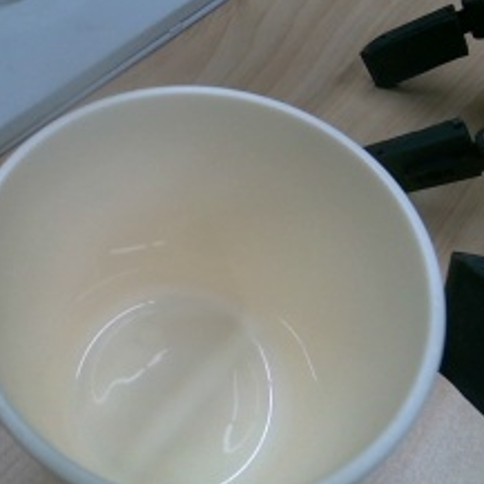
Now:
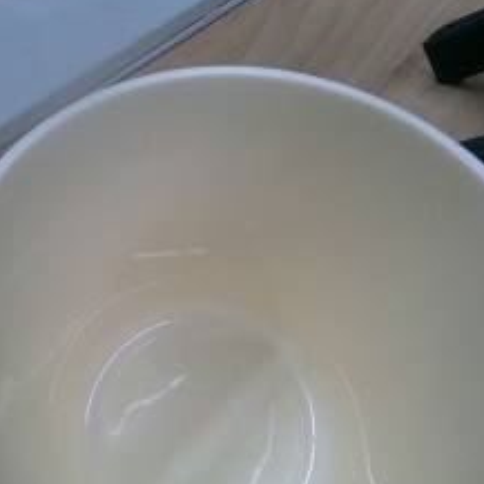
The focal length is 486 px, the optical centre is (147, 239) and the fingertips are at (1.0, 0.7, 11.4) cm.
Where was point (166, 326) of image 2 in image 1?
[142, 308]
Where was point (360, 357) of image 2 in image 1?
[306, 322]
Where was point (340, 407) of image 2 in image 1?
[291, 365]
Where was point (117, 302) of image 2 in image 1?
[98, 285]
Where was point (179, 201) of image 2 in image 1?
[148, 196]
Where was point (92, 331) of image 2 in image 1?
[78, 311]
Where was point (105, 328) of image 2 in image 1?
[90, 309]
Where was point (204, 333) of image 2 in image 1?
[175, 310]
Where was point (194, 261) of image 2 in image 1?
[164, 251]
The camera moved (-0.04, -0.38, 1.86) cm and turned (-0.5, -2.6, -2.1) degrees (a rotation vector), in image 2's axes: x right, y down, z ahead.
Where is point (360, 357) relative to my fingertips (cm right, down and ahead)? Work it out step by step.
Same point in image 1: (306, 322)
Lens distortion: small
Corrected for the turn = (306, 322) rotated by (0.5, 2.6, 2.1) degrees = (327, 325)
Shift in x = 327 - 360 = -33 px
Pixels from centre = 327 - 147 = 180 px
Depth = (focal length * move right - pixels from centre * move ahead) / shift = (486 * (-0.04) - 180 * 1.86) / (-33) = (-19.44 - 334.8) / (-33) = -354.24 / (-33) = 10.7 cm
Right of the camera = (x - centre x) * depth / focal length = (360 - 147) * 10.7 / 486 = 4.7 cm
Down from the camera = (y - centre y) * depth / focal length = (357 - 239) * 10.7 / 486 = 2.6 cm
Offset = (right, down, depth) - fingertips = (4.7, 2.6, 10.7) - (1.0, 0.7, 11.4) = (3.7, 1.9, -0.7) cm
Is that point where the fingertips would close? maybe
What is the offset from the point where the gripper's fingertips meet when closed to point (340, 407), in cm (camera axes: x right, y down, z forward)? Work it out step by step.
Same point in image 1: (291, 365)
Lens distortion: small
Corrected for the turn = (291, 365) rotated by (0.5, 2.6, 2.1) degrees = (310, 368)
Shift in y = 368 - 407 = -39 px
Pixels from centre = 368 - 239 = 129 px
Depth = (focal length * move down - pixels from centre * move ahead) / shift = (486 * (-0.38) - 129 * 1.86) / (-39) = (-184.68 - 239.94) / (-39) = -424.62 / (-39) = 10.9 cm
Right of the camera = (x - centre x) * depth / focal length = (340 - 147) * 10.9 / 486 = 4.3 cm
Down from the camera = (y - centre y) * depth / focal length = (407 - 239) * 10.9 / 486 = 3.8 cm
Offset = (right, down, depth) - fingertips = (4.3, 3.8, 10.9) - (1.0, 0.7, 11.4) = (3.3, 3.1, -0.5) cm
Is that point where the fingertips would close? no
